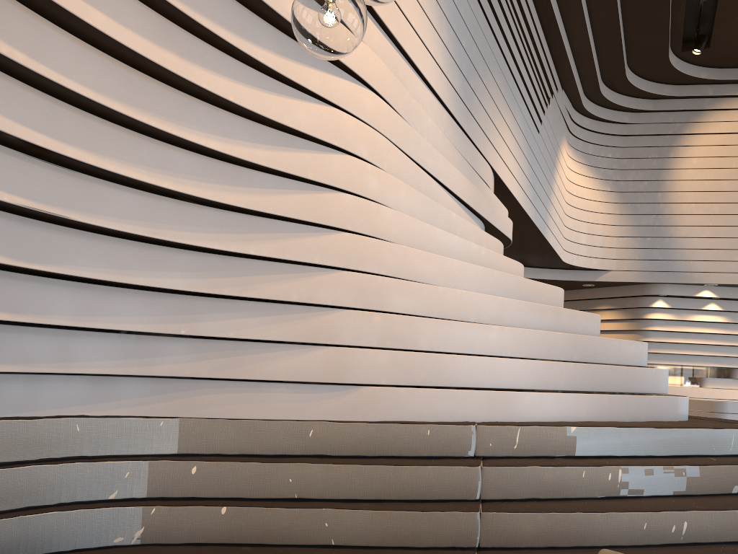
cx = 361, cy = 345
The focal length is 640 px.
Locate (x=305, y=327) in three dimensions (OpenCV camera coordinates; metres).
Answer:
(-0.26, -0.09, 2.92)

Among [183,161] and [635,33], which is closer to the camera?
[183,161]

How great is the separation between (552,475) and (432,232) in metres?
1.45

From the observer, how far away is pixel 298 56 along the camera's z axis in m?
2.67

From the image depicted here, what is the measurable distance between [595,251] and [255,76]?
8567 mm

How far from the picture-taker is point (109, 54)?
2.13 m

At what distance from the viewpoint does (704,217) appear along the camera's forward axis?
9.86 metres

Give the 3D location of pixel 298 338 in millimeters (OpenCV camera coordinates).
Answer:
(-291, -33, 2905)

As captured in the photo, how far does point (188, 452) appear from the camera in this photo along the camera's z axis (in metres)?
2.80

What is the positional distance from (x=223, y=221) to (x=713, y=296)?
9.63 metres

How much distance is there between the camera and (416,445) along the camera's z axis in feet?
10.1

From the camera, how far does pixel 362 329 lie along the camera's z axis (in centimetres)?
305

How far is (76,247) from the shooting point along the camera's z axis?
2.31 meters

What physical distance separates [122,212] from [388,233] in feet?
4.38

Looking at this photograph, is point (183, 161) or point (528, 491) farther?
point (528, 491)

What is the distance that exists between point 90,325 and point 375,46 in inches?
75.7

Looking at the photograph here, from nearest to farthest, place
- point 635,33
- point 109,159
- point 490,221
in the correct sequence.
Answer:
point 109,159
point 490,221
point 635,33

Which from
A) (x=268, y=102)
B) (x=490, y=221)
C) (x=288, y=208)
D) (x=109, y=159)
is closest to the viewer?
(x=109, y=159)

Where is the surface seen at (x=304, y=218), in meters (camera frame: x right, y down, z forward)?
(-0.25, -0.57, 2.83)

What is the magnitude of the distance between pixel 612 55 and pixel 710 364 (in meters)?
5.29

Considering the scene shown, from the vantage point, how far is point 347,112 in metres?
2.97

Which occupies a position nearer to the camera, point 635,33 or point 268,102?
point 268,102

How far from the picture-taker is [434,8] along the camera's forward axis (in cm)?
385
